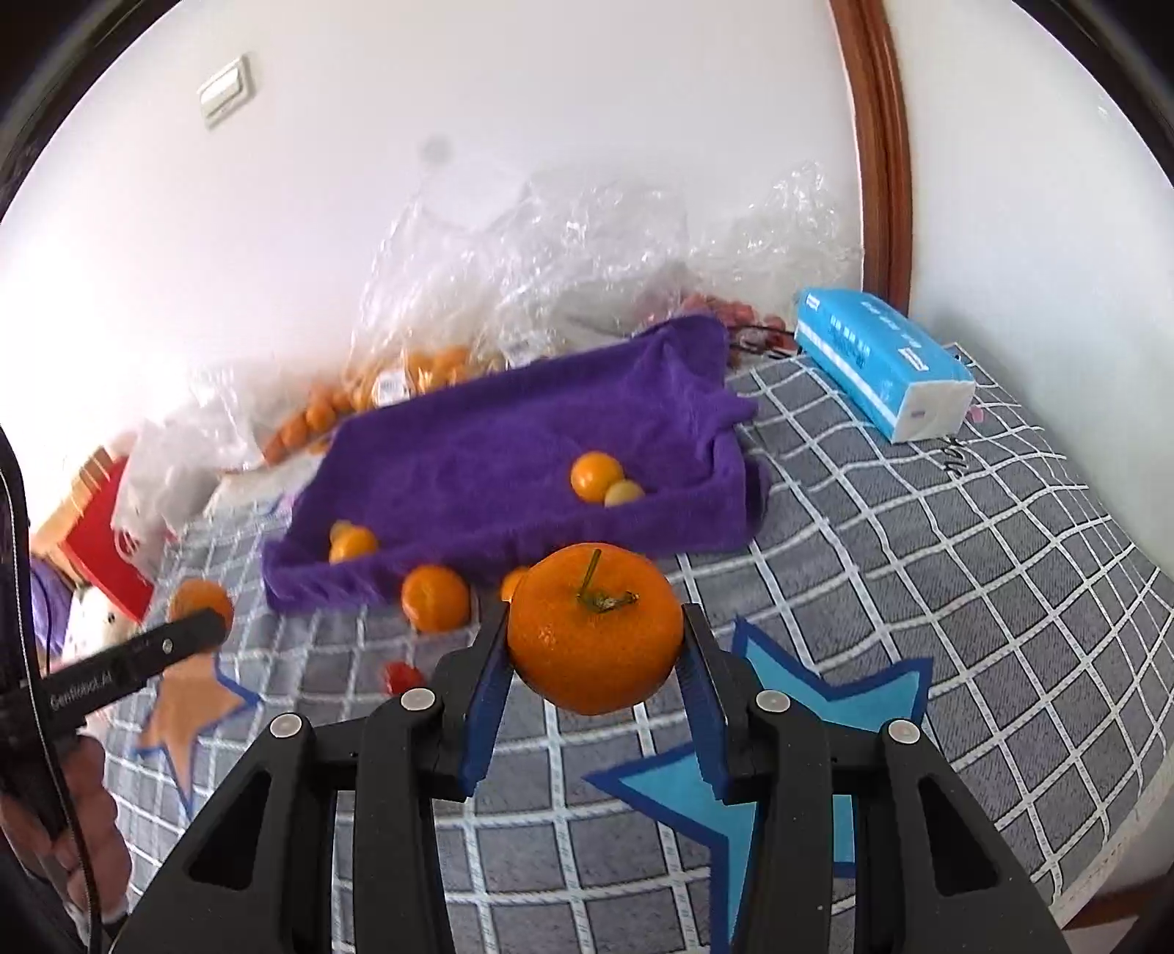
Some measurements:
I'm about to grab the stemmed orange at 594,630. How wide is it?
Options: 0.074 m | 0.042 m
0.042 m
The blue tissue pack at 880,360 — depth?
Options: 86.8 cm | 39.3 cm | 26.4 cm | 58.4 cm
26.4 cm
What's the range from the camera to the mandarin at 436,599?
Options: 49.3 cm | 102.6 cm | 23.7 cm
23.7 cm
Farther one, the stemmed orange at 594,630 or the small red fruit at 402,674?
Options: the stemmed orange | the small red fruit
the small red fruit
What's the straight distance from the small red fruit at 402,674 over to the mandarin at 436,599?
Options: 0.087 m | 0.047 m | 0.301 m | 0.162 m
0.047 m
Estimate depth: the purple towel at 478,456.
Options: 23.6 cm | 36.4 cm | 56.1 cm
36.4 cm
